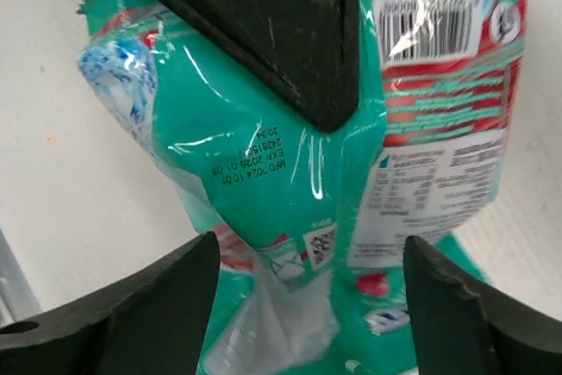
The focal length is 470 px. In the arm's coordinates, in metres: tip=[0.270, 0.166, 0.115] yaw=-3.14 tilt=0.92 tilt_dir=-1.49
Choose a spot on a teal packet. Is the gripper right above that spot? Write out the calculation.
Teal packet: pixel (310, 316)
Where the gripper would land: (310, 247)
Error right in the picture ≈ -0.001 m
Error up in the picture ≈ -0.023 m
Picture right, in the arm's axes = (cos(yaw), sin(yaw)) = (cos(-3.14), sin(-3.14)) = (-1.000, -0.002)
Picture up, in the arm's axes = (-sin(yaw), cos(yaw)) = (0.002, -1.000)
Move = error right × picture right + error up × picture up = -0.001 × (-1.000, -0.002) + (-0.023) × (0.002, -1.000) = (0.001, 0.023) m
Target = tip + move = (0.270, 0.166) + (0.001, 0.023) = (0.271, 0.189) m
Distance to move = √(0.001² + 0.023²) = 0.023 m
Lined up (within 0.02 m)? 0.023 ≥ 0.02, so no
